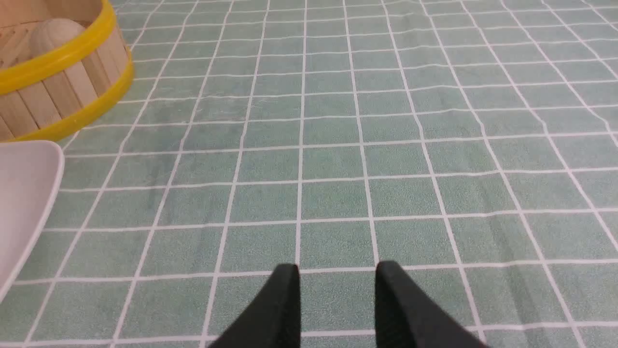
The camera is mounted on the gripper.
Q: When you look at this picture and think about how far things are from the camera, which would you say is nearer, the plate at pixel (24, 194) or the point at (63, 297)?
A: the point at (63, 297)
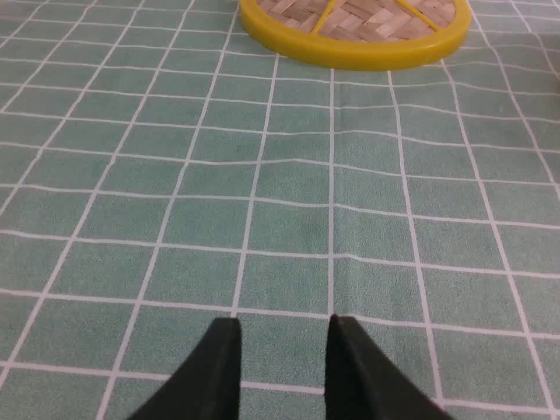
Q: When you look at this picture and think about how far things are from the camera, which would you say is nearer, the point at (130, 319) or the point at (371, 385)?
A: the point at (371, 385)
